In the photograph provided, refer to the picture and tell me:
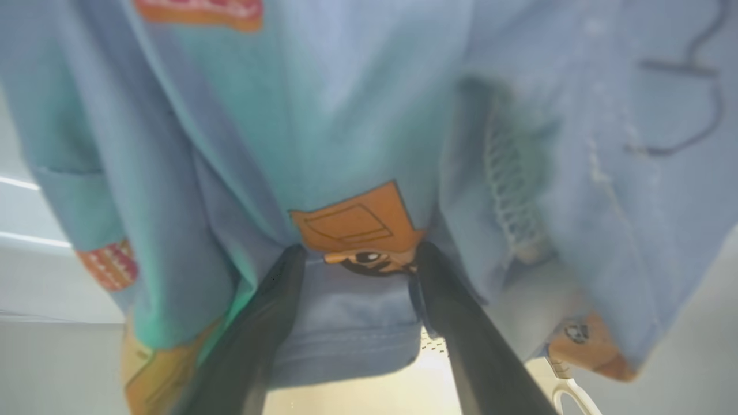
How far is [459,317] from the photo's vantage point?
74 millimetres

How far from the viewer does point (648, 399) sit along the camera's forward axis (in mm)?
362

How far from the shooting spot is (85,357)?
0.252m
